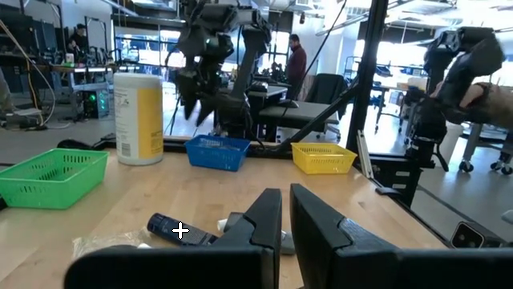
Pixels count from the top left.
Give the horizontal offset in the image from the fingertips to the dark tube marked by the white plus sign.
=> Approximately 12.0 cm left.
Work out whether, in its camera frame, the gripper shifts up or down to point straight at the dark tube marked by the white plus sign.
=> Move down in the image.
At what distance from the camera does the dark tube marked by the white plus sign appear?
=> It's 36.2 cm away.
